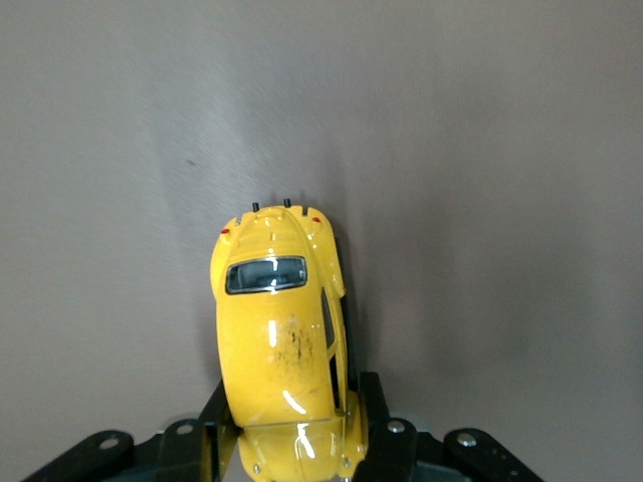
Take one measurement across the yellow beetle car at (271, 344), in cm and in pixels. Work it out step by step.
Physical span ≈ 4.1 cm
Edges: (219, 353), (344, 334)
Span in pixels = √((344 - 219)² + (353 - 334)²) = 126 px
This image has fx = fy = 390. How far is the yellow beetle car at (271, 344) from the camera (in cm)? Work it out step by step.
Distance = focal length · physical span / span in pixels = 390 · 4.1 / 126 = 12.7 cm
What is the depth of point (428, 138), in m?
0.14
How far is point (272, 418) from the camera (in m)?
0.12
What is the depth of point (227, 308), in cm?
12.0
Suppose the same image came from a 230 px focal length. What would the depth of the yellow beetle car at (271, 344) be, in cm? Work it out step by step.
Distance = focal length · physical span / span in pixels = 230 · 4.1 / 126 = 7.5 cm
